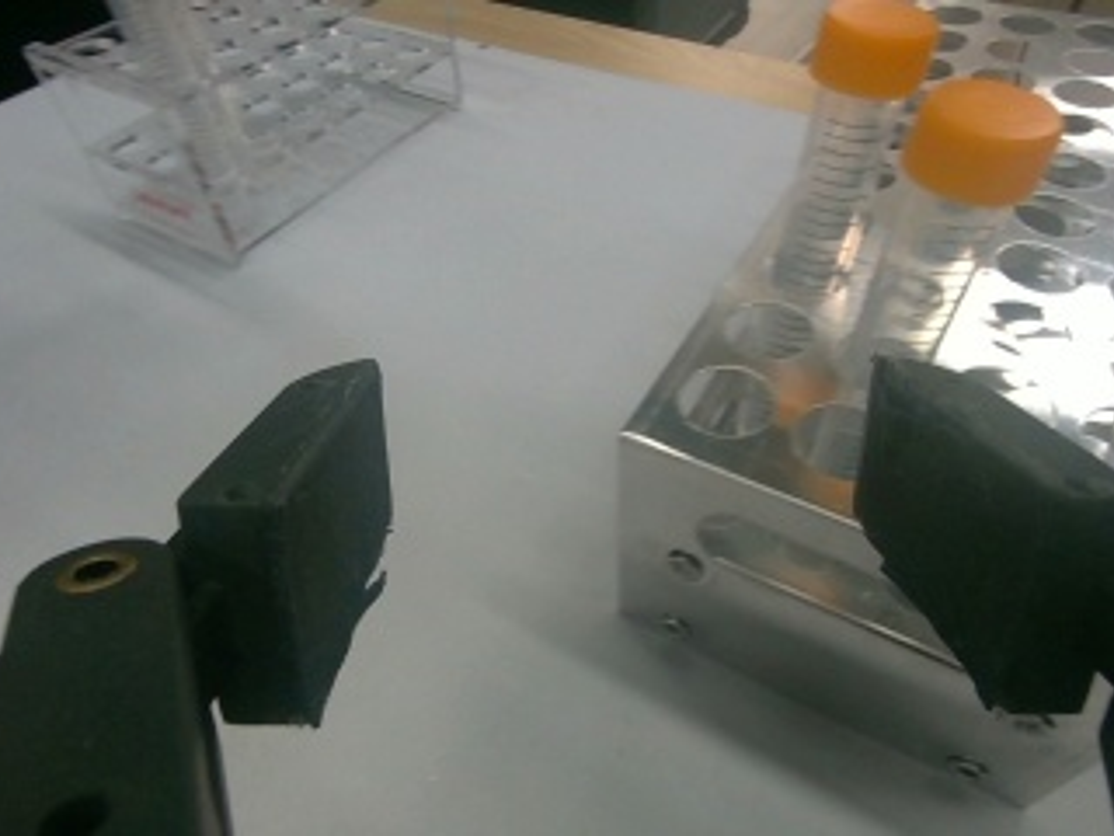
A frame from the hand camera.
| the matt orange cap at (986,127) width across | 0.8 inches |
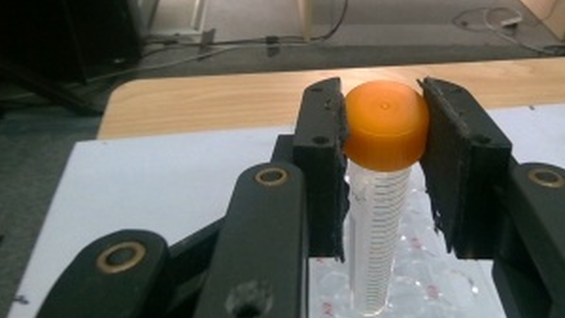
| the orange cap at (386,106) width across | 0.7 inches |
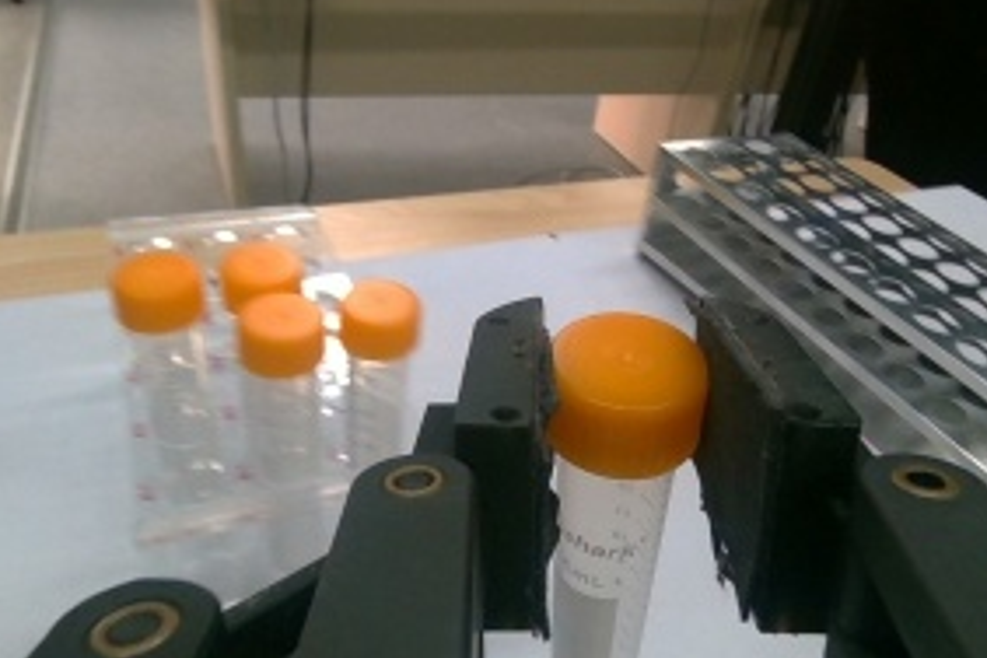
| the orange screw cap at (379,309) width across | 0.7 inches |
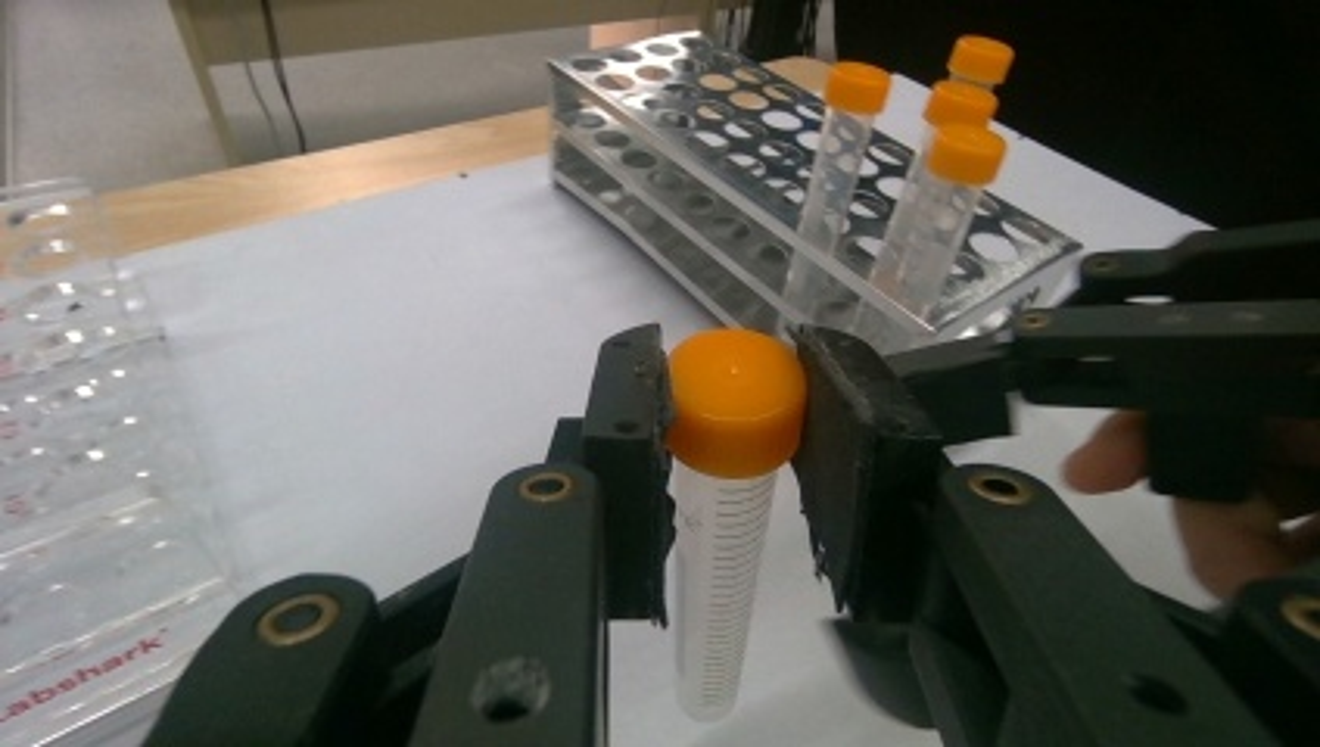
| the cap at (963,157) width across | 0.8 inches |
